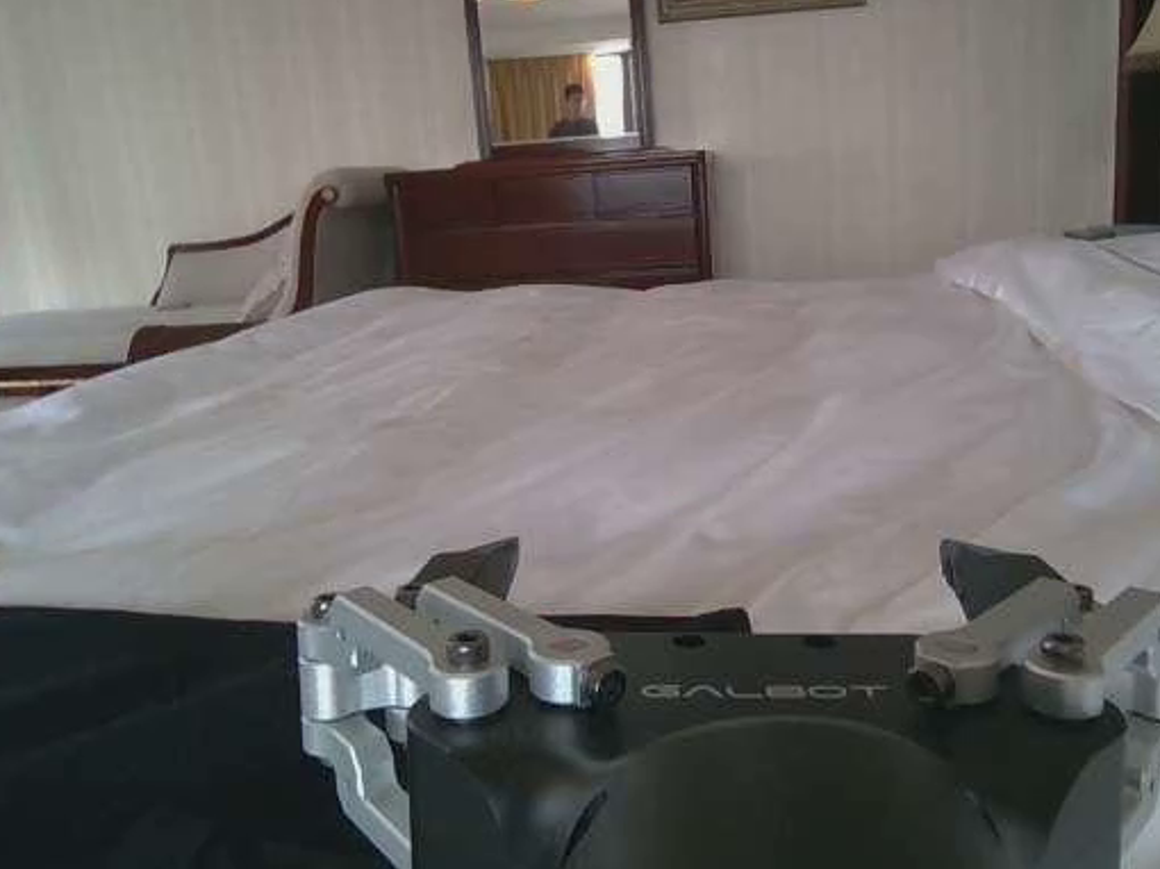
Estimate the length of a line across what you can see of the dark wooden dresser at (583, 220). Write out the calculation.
True size: about 114.5 cm
Edges: (395, 226), (707, 217)
Size in the image = sqrt((707 - 395)^2 + (226 - 217)^2) = 312 px
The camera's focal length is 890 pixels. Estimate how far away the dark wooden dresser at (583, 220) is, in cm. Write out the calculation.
Depth = focal length * true size / size in the image = 890 * 114.5 / 312 = 326.6 cm
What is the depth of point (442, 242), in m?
3.259
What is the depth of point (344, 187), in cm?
300.0
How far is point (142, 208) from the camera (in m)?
3.821
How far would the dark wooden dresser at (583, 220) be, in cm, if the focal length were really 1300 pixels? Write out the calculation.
Depth = focal length * true size / size in the image = 1300 * 114.5 / 312 = 477.1 cm
